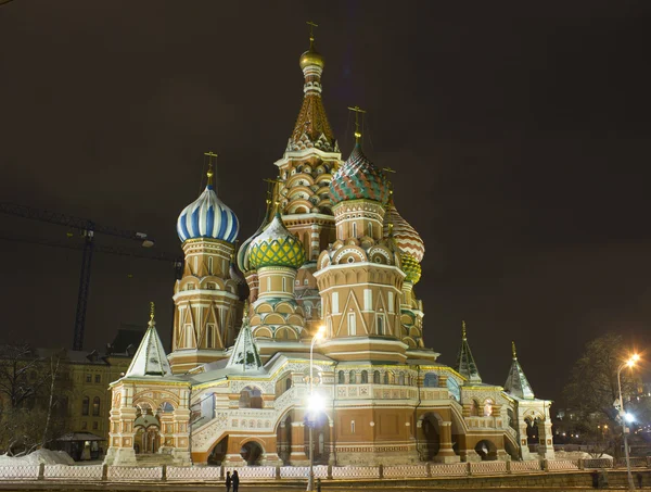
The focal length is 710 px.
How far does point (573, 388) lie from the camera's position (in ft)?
143

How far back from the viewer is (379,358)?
3759 centimetres

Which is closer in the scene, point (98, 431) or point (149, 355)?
point (149, 355)

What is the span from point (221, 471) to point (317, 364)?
10229 millimetres

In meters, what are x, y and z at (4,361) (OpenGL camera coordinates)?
(-23.57, -8.45, -52.31)

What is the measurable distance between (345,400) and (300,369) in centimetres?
284

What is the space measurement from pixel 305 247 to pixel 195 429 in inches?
648

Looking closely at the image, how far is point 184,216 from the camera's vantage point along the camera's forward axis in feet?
155

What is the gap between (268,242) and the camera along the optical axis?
142ft

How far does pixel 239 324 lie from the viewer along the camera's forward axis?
161ft

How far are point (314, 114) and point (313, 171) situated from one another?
4966 millimetres

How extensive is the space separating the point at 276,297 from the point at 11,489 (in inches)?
848

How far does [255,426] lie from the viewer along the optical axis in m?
34.4

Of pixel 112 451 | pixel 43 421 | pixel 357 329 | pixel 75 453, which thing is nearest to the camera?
pixel 112 451

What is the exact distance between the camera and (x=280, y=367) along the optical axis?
35.8m

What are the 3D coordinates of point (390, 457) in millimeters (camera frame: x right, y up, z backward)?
(3240, -10619, -35719)

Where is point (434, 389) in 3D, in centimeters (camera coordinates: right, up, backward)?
(599, -787, -3912)

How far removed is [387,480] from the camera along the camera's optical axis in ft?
88.6

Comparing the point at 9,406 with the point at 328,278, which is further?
the point at 9,406

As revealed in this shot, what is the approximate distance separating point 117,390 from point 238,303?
16485 millimetres

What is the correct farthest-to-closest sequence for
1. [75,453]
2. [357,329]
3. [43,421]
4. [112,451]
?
[75,453]
[43,421]
[357,329]
[112,451]

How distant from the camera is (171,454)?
32344 mm

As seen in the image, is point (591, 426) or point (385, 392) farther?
point (591, 426)
